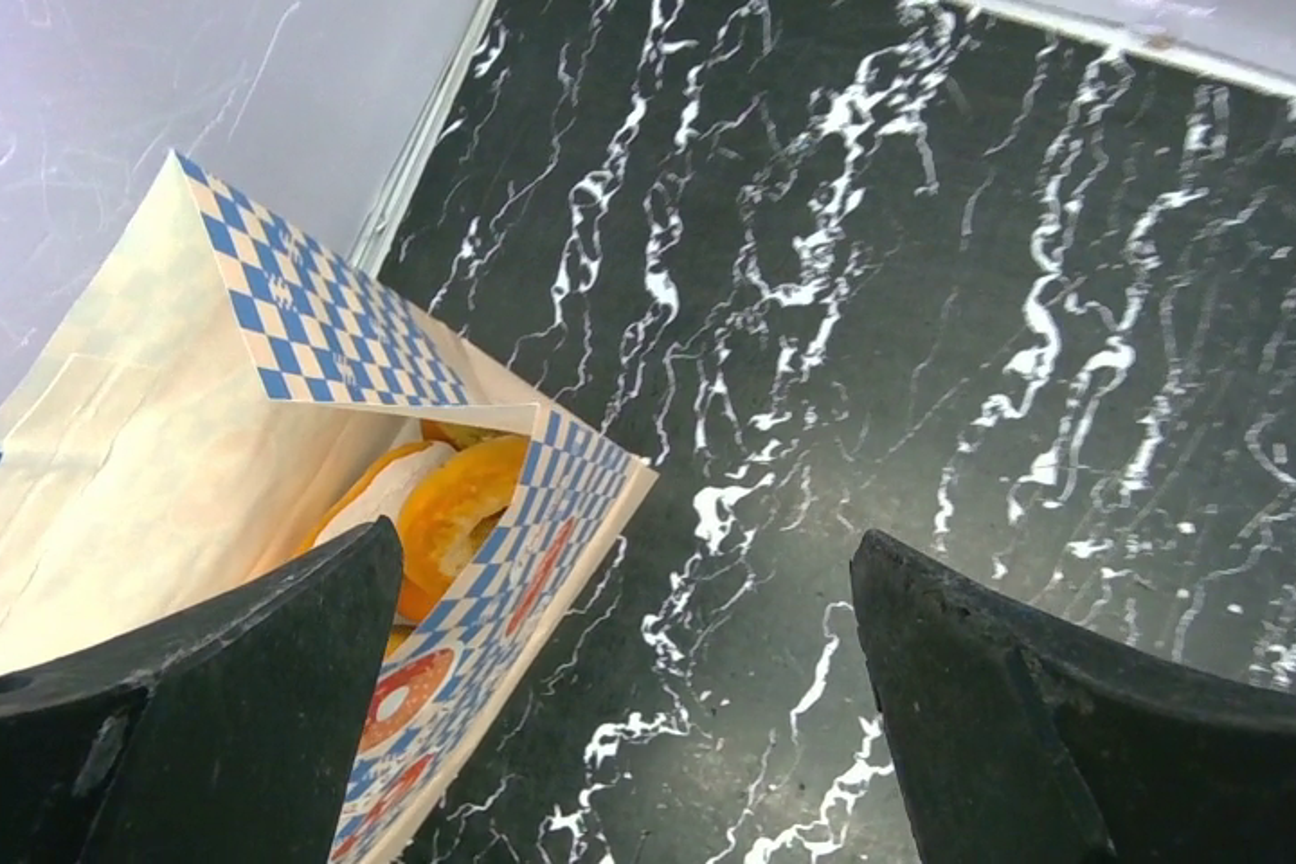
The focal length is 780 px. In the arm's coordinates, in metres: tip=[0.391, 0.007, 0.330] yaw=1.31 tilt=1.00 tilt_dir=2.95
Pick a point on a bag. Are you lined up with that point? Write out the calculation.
Bag: at (139, 495)
Spot straight below the gripper: (691, 534)
Gap right in the picture: about -0.197 m
Gap up in the picture: about 0.014 m
Picture right, in the arm's axes = (cos(yaw), sin(yaw)) = (cos(1.31), sin(1.31)) = (0.258, 0.966)
Picture up, in the arm's axes = (-sin(yaw), cos(yaw)) = (-0.966, 0.258)
Move = gap right * picture right + gap up * picture up = -0.197 * (0.258, 0.966) + 0.014 * (-0.966, 0.258) = (-0.064, -0.187) m
New position = tip + move = (0.391, 0.007) + (-0.064, -0.187) = (0.327, -0.180) m
Distance to move = sqrt((-0.064)^2 + (-0.187)^2) = 0.198 m
Lined up (within 0.02 m)? 0.198 >= 0.02, so no
